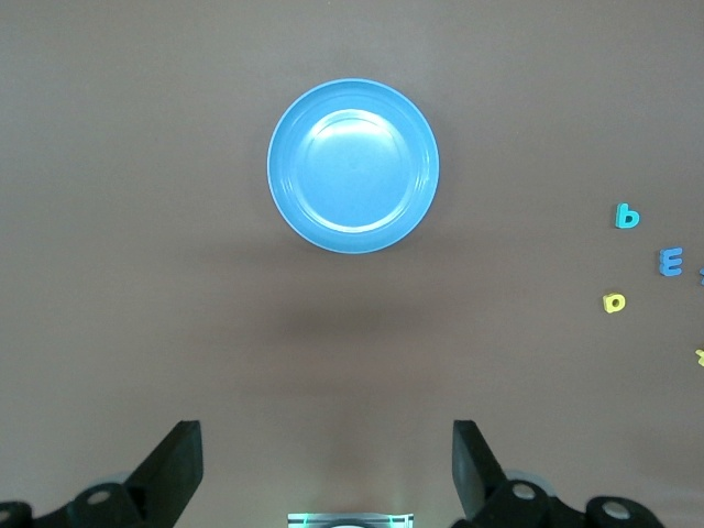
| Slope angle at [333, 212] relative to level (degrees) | 2 |
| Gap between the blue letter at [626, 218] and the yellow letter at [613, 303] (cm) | 9 |
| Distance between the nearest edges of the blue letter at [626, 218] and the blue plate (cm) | 23 |
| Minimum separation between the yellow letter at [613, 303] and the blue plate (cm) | 27 |
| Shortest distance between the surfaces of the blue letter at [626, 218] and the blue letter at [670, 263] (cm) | 6 |
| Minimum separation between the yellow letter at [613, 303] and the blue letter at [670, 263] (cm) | 5 |
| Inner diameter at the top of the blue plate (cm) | 18 |
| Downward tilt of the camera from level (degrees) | 75 |
